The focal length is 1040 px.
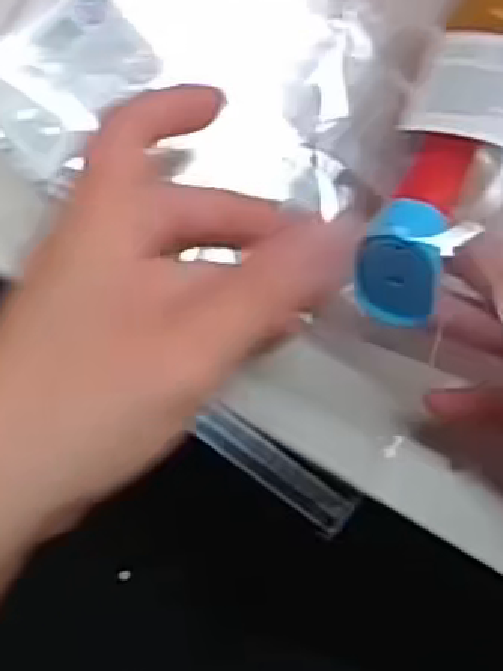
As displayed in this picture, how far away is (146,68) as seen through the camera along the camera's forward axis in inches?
13.63

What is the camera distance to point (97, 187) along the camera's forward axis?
28.1 cm

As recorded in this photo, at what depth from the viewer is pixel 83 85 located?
34.3cm

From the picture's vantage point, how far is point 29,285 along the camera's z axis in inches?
10.49

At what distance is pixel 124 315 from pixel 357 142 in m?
0.132

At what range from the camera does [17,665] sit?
0.463 meters

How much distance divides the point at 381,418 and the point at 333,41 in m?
0.129

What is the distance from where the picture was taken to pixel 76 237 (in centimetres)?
27.1

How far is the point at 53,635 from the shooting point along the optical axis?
18.54 inches

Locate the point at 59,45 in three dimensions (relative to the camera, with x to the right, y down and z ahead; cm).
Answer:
(-6.4, -9.7, 34.6)

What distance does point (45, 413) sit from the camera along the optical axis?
0.255m

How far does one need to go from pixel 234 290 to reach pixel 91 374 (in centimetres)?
4.3

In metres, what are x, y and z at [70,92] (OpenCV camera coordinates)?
(-0.060, -0.080, 0.342)

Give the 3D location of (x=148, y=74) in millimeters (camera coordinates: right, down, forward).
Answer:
(-35, -86, 346)

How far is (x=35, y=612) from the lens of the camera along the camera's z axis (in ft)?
1.546
